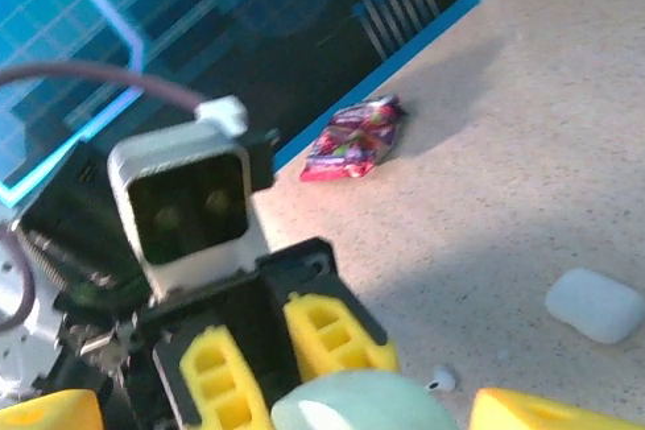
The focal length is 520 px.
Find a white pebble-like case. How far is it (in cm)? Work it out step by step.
Location: (602, 307)
Opposite edges: (581, 331), (611, 280)
Size in the image = sqrt((611 - 581)^2 + (331 - 280)^2) = 59 px
True size ≈ 4.3 cm
Depth = focal length * true size / size in the image = 520 * 4.3 / 59 = 37.9 cm
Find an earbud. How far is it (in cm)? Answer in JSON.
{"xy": [443, 380], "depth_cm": 39.0}
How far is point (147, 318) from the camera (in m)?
0.193
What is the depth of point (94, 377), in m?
0.489
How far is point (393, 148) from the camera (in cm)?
64.6
